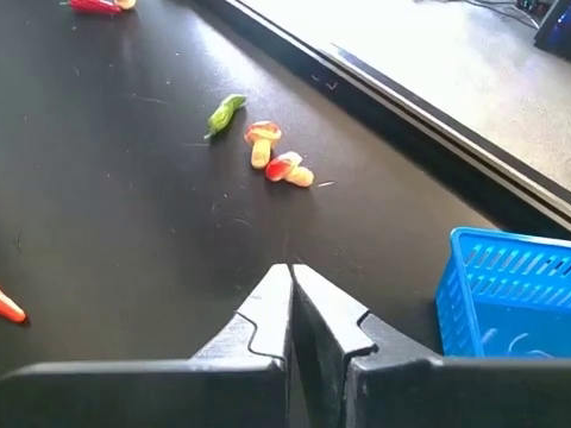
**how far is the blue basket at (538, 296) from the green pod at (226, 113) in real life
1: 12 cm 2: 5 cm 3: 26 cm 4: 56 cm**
3: 26 cm

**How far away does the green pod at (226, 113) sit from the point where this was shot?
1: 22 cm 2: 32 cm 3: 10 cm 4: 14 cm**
2: 32 cm

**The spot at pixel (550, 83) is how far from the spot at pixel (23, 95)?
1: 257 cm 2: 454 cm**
1: 257 cm

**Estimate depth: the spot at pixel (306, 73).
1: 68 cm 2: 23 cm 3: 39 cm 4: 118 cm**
3: 39 cm

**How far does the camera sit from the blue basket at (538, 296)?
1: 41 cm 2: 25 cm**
2: 25 cm

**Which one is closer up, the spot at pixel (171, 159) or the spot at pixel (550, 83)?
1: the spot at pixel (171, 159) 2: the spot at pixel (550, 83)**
1: the spot at pixel (171, 159)

